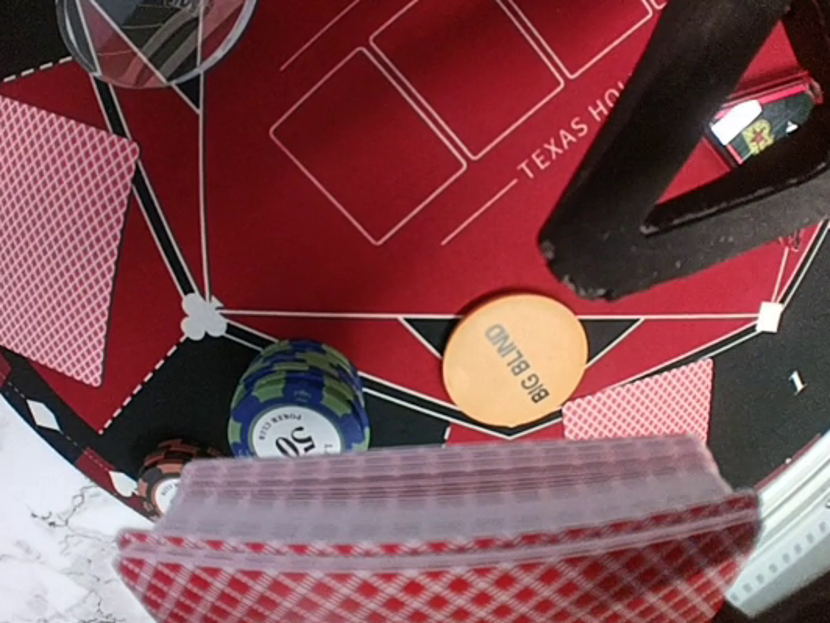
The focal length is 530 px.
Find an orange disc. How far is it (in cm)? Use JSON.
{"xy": [517, 352], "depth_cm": 16.7}
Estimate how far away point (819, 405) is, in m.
0.207
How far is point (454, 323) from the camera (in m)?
0.165
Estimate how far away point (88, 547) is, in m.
0.184
